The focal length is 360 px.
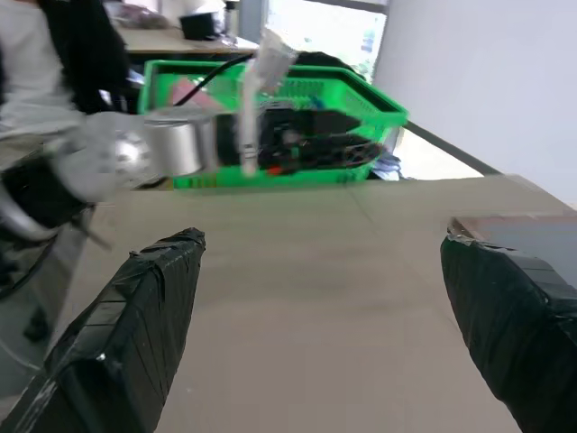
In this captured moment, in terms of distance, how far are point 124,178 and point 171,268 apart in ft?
0.75

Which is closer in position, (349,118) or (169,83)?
(349,118)

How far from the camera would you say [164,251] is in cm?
8.2

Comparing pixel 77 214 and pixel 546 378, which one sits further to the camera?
pixel 77 214

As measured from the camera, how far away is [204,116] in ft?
0.93

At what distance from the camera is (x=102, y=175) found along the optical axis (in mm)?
269

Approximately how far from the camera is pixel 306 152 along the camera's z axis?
0.970ft

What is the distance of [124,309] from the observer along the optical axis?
0.06 meters

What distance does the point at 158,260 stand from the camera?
7.6 cm

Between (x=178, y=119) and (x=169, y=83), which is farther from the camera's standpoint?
(x=169, y=83)

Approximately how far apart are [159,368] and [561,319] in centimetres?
7.4

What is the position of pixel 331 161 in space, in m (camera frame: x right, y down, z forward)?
(0.039, -0.049, 0.305)

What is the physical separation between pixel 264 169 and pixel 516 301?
252 millimetres

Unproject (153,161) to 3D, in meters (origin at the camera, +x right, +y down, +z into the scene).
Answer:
(-0.105, -0.045, 0.280)

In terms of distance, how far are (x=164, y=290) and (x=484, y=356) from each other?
72 millimetres

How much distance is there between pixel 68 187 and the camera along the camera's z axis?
0.882 ft

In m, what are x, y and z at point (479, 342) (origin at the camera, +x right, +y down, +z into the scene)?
(0.044, 0.028, 0.081)

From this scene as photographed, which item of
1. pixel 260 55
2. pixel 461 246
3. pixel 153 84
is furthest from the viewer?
pixel 153 84

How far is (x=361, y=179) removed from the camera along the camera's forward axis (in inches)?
23.37

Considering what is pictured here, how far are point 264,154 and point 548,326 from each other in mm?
251

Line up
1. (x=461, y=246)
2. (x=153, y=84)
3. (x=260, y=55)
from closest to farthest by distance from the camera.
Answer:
(x=461, y=246), (x=260, y=55), (x=153, y=84)

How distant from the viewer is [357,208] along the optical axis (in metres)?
0.52
